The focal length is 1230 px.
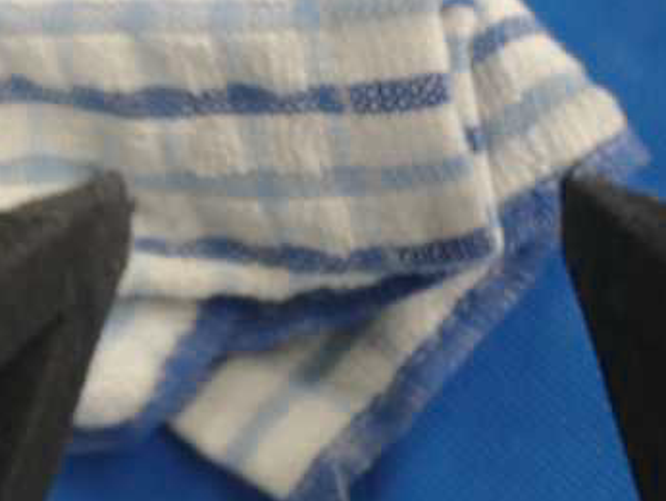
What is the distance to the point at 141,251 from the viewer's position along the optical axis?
0.661 feet

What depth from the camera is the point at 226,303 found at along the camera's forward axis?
203mm

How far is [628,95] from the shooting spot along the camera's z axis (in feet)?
0.676

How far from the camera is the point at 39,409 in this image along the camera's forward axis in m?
0.137

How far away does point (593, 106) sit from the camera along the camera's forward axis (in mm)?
199

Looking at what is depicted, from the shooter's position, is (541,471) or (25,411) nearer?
(25,411)

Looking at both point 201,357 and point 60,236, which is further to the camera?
point 201,357

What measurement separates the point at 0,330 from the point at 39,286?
11 mm

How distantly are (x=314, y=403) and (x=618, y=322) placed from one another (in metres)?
0.065

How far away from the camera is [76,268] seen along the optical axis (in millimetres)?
144

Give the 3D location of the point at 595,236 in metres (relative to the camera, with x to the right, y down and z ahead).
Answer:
(0.032, -0.002, 0.148)

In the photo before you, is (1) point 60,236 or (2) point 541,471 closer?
(1) point 60,236

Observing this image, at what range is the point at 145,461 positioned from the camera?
0.200 metres

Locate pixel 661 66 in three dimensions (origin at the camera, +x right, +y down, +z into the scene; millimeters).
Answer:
(56, -31, 207)

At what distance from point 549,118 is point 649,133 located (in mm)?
18

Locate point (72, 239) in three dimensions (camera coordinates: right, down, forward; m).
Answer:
(-0.030, -0.001, 0.141)

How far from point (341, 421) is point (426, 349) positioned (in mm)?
18

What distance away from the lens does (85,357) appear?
0.150m

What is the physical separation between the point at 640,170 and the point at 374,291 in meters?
0.048

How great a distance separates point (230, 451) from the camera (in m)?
0.195

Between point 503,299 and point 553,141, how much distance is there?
2.7 centimetres
